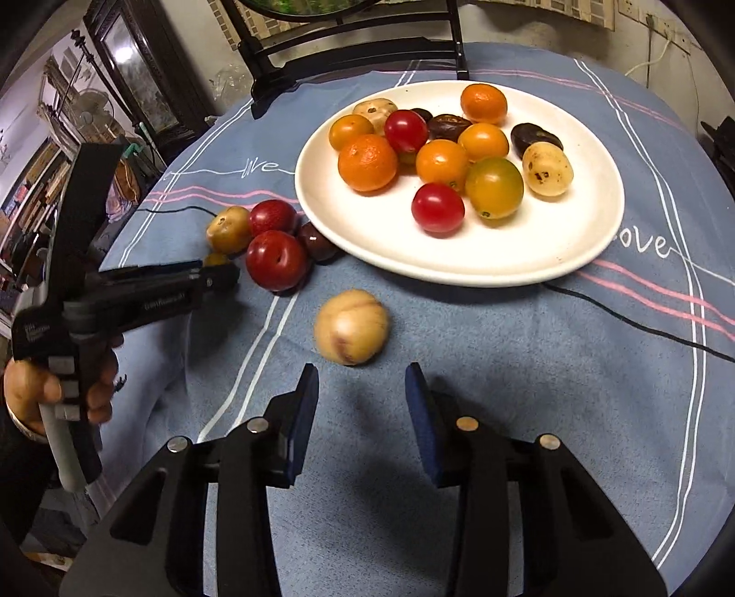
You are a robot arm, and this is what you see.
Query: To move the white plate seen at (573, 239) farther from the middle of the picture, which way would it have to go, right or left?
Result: right
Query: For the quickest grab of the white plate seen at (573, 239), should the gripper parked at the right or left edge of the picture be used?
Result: right
